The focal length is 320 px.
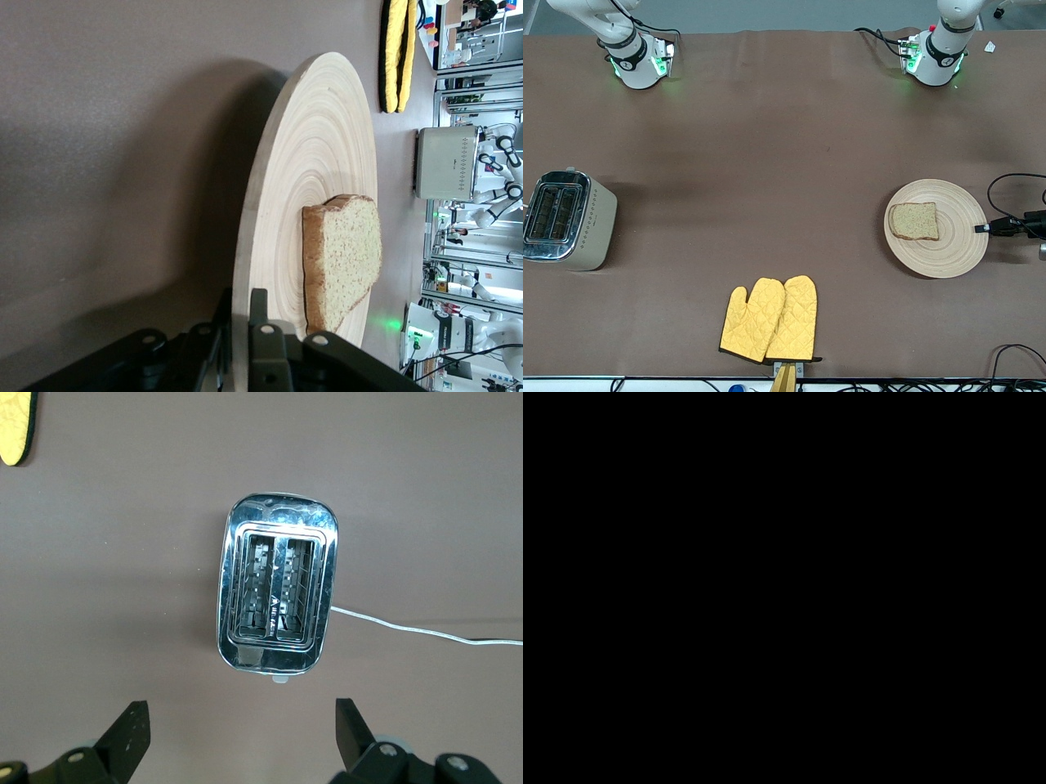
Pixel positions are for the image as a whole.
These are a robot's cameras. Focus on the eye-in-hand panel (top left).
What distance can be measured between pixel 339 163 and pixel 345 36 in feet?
0.599

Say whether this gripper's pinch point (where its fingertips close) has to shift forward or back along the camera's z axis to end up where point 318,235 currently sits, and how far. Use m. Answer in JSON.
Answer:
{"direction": "forward", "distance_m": 0.085}

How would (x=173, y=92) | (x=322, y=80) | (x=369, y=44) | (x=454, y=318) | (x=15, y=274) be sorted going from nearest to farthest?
(x=15, y=274)
(x=173, y=92)
(x=322, y=80)
(x=369, y=44)
(x=454, y=318)

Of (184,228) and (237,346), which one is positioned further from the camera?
(184,228)

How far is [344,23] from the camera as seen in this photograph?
37.4 cm

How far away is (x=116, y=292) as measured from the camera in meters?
0.138

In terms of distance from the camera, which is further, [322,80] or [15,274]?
[322,80]

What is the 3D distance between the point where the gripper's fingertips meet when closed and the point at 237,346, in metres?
0.034

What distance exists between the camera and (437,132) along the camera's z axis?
1.048m

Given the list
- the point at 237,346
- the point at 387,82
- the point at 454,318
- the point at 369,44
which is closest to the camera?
the point at 237,346

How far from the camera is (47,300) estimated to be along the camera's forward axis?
114 millimetres

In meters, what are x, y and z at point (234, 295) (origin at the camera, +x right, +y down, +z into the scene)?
(-0.013, 0.040, 0.132)

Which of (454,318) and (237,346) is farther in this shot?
(454,318)

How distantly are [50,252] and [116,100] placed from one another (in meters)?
0.065

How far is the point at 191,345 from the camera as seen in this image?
110 millimetres

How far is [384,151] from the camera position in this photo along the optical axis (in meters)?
0.626

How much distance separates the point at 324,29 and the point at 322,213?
19.8cm

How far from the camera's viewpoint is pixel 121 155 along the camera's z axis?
0.136 metres

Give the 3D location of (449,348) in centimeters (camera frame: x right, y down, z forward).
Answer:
(63.5, 51.1, 107.2)

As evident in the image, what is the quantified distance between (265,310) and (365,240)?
216 mm

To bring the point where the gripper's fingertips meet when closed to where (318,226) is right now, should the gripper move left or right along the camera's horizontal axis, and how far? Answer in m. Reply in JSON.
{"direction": "right", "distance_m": 0.053}

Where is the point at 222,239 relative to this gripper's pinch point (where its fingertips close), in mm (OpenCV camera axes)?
(-16, -37, 35)

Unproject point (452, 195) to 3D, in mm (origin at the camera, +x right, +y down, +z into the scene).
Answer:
(626, -16, 1046)

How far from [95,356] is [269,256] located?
4.51 inches

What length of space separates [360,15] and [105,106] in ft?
1.369

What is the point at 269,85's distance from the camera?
23.6 centimetres

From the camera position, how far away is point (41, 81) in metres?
0.108
